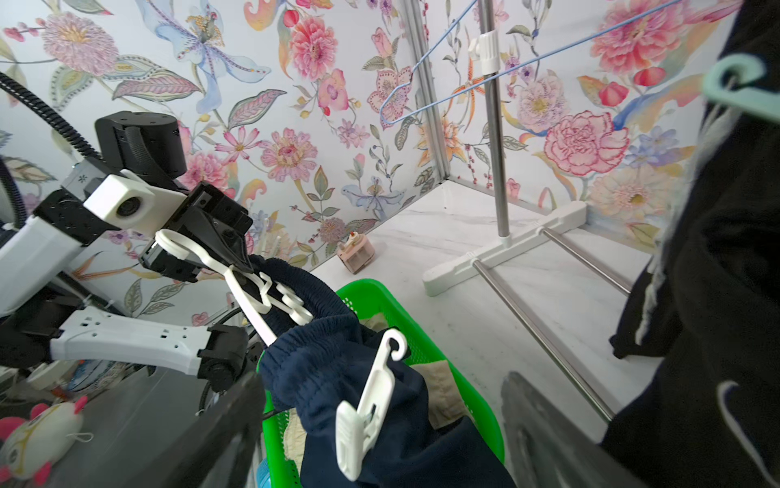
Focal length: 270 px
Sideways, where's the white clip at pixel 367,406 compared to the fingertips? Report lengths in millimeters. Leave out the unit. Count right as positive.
-8
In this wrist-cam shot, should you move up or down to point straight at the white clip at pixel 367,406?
down
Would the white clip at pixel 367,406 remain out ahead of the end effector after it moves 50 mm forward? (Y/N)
N
